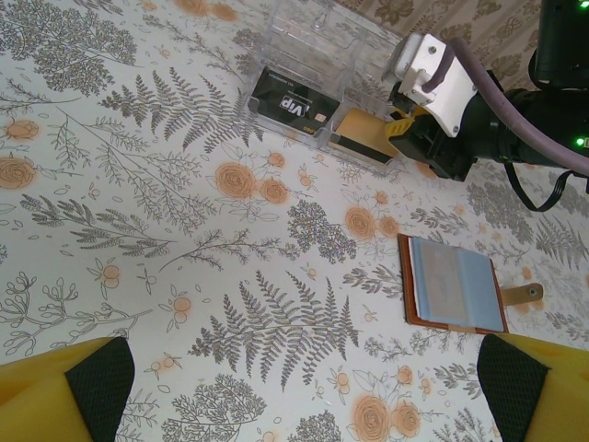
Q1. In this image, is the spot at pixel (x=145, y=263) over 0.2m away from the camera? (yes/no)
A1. Yes

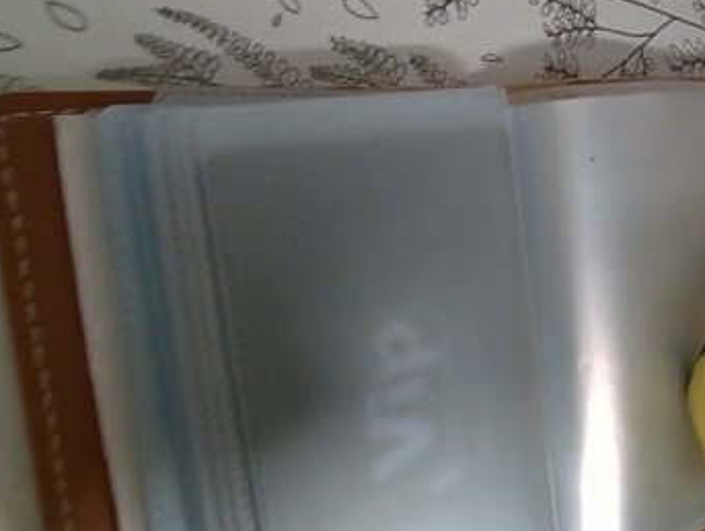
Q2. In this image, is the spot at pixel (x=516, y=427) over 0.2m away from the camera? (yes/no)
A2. No

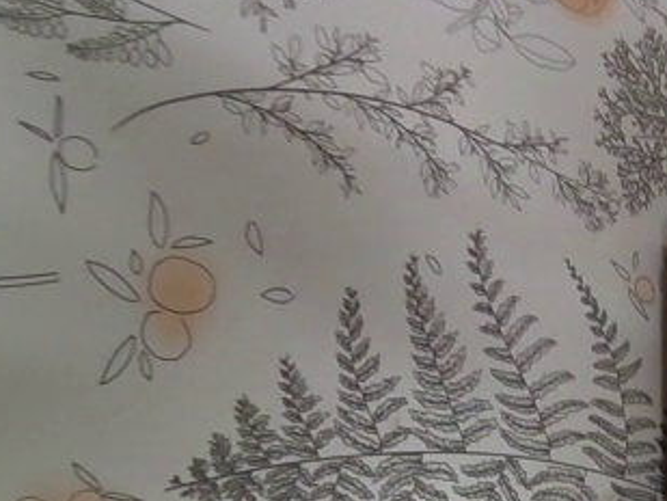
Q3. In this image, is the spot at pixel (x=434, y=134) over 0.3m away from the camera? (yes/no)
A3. No

